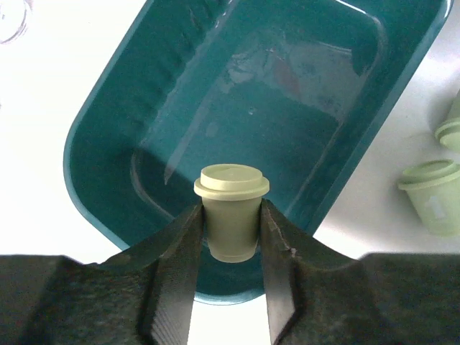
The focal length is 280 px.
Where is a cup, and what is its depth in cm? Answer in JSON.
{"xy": [231, 190], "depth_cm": 12.6}
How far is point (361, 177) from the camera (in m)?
0.201
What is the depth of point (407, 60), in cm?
14.8
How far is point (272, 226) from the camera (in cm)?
10.4
